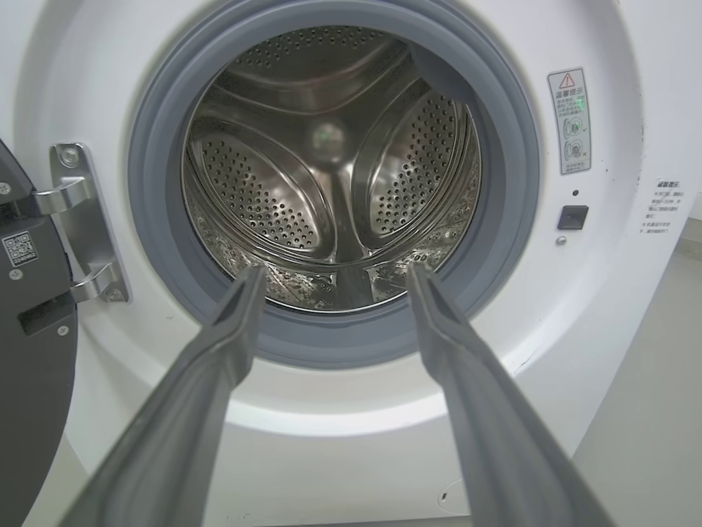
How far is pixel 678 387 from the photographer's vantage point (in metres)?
0.752

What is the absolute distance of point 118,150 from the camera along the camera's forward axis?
266mm

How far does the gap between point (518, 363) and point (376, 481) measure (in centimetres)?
23.7

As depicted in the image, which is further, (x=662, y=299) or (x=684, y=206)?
(x=662, y=299)

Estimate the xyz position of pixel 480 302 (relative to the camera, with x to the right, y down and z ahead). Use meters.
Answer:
(0.125, 0.038, 0.353)

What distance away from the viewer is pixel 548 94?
0.264m

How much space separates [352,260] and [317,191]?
16.1 centimetres

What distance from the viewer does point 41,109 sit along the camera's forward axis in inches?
9.59

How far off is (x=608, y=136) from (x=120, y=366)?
1.551 feet

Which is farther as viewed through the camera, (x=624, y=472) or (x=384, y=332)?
(x=624, y=472)

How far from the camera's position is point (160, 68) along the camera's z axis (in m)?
0.242

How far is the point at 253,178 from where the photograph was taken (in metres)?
0.671

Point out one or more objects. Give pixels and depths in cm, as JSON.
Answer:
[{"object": "drum", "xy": [332, 175], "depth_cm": 66.3}]

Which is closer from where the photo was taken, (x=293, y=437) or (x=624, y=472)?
(x=293, y=437)

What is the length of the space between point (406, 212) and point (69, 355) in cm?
57.5

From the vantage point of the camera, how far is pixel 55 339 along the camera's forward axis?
0.263m

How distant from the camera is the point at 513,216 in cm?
31.0

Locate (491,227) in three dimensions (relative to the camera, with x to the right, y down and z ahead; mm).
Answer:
(128, -33, 332)
